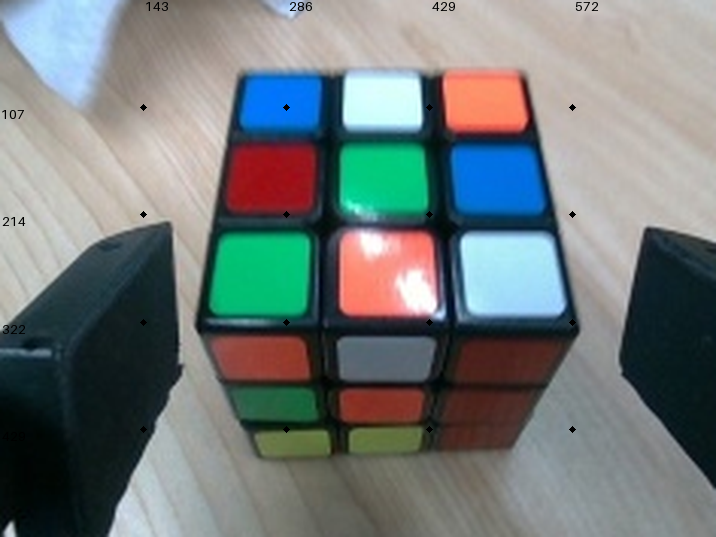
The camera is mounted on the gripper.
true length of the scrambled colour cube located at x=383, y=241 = 76 mm
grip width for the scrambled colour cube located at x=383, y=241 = 52 mm
